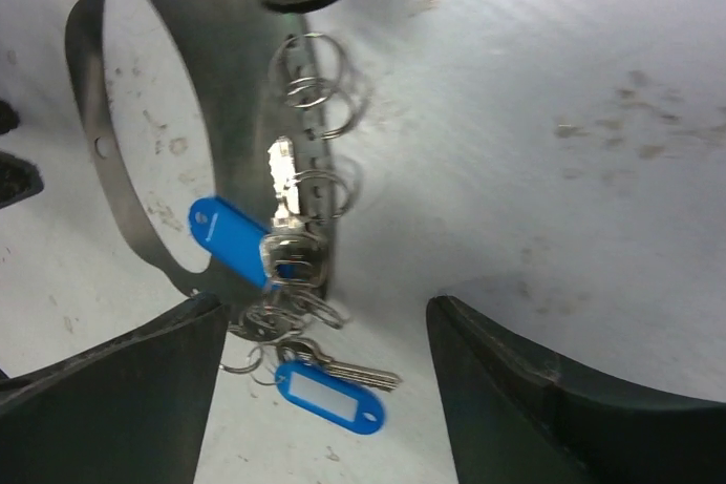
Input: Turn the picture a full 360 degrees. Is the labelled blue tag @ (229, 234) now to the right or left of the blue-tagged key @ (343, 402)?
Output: left
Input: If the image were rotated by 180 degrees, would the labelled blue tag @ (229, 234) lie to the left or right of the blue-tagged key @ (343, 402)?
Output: right
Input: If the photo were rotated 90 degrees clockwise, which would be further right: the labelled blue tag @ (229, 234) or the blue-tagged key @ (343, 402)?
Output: the labelled blue tag
